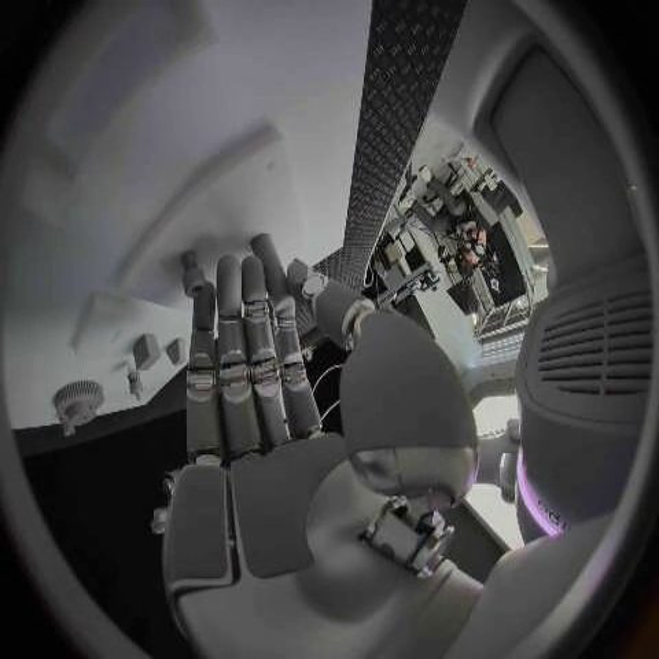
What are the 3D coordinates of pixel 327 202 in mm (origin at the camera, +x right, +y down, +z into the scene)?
(3, -87, 145)

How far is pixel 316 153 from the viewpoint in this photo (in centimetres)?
9.5

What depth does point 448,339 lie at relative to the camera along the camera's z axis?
10.163ft

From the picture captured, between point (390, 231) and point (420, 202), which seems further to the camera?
point (420, 202)

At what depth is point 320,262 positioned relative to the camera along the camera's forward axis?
0.812ft

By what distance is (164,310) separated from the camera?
0.385 feet

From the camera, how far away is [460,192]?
1772 mm

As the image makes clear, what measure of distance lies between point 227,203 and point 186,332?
0.439ft

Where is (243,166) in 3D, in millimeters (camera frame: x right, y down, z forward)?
(-42, -67, 76)

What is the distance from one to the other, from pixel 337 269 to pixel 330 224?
13.5 cm

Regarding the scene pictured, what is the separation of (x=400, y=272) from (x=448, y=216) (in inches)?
47.10

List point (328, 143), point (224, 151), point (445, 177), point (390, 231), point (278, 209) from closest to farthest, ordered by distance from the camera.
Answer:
point (224, 151)
point (328, 143)
point (278, 209)
point (390, 231)
point (445, 177)

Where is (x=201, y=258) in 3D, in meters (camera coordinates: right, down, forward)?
(-0.083, -0.038, 0.106)

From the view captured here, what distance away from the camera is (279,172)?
0.093m

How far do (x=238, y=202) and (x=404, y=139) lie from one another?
0.148 metres

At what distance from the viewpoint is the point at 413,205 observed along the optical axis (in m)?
1.926

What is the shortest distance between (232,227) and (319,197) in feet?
0.228

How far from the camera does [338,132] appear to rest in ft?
0.291

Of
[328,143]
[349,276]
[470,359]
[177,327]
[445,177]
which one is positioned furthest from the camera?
[470,359]

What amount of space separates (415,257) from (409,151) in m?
1.342

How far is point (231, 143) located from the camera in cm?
6.2

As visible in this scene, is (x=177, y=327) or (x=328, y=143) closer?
(x=328, y=143)

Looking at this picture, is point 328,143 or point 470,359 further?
point 470,359
